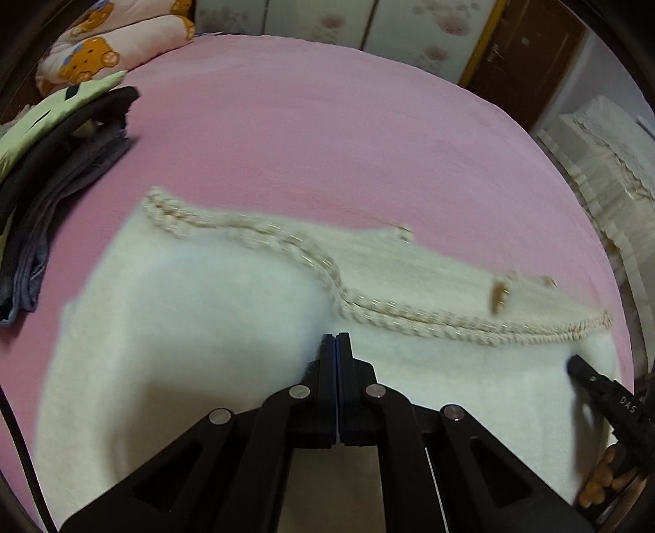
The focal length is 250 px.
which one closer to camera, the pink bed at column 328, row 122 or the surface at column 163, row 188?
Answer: The surface at column 163, row 188
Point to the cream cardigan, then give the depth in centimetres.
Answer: column 184, row 312, 10.6 centimetres
